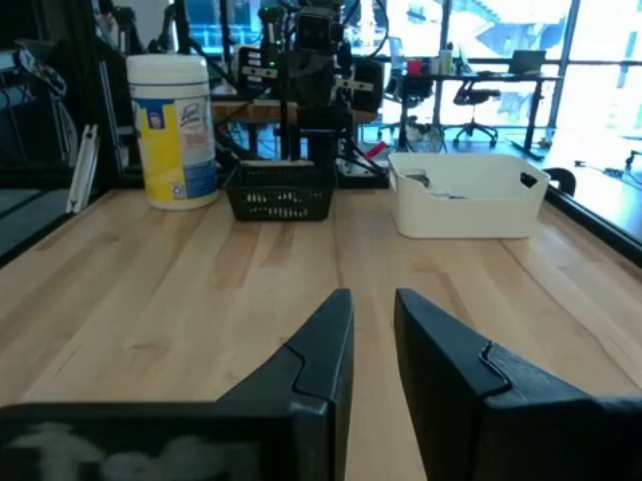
Seen from the camera, pixel column 373, row 70 lies at a depth of 0.57 metres.
The 3D distance between pixel column 625, row 326 and pixel column 373, row 70 comes to 0.42 metres.
Depth-wise, of pixel column 553, row 295 and pixel column 336, row 259, the nearer is pixel column 553, row 295.
Pixel column 567, row 289 lies at roughly 0.44 metres from the camera.
The Euclidean distance from pixel column 567, row 289 to pixel column 336, row 259 measures 0.25 metres.
Measured from the camera, the farther of pixel column 625, row 326 and pixel column 466, row 88 is pixel column 466, row 88.
Pixel column 587, row 26 lies at a distance from pixel column 553, row 295 of about 4.58 metres.
The image puts pixel column 587, row 26 at a depth of 3.87 metres.
